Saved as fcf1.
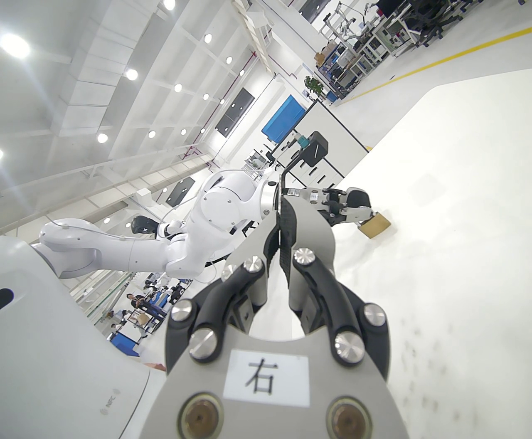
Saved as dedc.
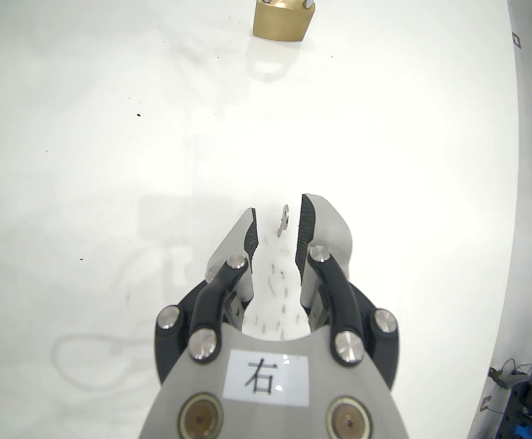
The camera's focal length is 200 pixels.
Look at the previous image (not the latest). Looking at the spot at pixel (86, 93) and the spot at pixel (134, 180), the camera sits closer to the spot at pixel (86, 93).
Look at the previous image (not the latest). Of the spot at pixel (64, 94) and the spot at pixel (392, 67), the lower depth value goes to the spot at pixel (64, 94).
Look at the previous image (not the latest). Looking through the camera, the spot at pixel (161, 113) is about 4.70m away.
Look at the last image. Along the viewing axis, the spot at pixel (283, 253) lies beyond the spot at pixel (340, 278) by 0.10m.
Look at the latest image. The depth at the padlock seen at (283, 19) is 0.15m.
